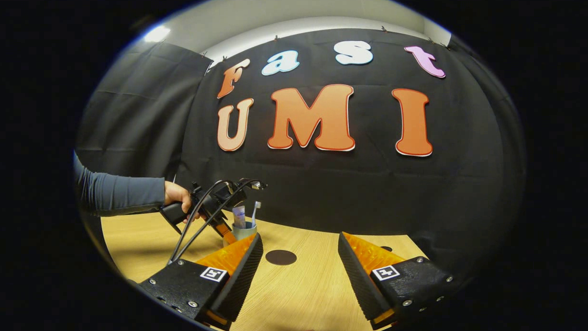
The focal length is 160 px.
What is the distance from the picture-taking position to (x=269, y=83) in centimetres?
63.9

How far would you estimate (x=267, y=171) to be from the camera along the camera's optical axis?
64.2 centimetres

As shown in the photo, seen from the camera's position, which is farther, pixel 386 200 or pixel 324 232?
pixel 324 232

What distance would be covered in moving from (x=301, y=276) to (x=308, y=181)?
380 millimetres

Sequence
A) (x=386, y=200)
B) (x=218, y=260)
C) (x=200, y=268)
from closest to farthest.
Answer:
(x=200, y=268) < (x=218, y=260) < (x=386, y=200)

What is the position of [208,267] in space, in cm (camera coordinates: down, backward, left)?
(7.4, -6.5, 5.6)

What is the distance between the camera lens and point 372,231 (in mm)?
481

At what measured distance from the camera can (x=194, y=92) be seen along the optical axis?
0.841 m

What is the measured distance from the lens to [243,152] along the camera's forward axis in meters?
0.693

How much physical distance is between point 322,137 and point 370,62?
1.482 feet

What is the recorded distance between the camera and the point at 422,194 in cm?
39.7

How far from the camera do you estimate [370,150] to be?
47.6cm

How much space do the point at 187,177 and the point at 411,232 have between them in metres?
1.202

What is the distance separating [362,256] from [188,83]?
52.09 inches

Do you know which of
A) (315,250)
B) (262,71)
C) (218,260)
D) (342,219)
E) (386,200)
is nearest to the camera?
(218,260)

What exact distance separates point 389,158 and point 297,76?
0.543m

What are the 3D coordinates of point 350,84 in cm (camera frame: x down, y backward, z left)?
(-35.8, -48.7, -21.7)

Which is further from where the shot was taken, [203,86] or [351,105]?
[203,86]

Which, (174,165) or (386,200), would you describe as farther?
(174,165)

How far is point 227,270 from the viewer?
0.071 metres

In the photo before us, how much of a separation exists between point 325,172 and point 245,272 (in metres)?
0.492

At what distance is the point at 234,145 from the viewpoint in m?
0.721

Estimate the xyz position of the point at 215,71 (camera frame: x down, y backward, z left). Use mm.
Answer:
(-802, -824, 592)
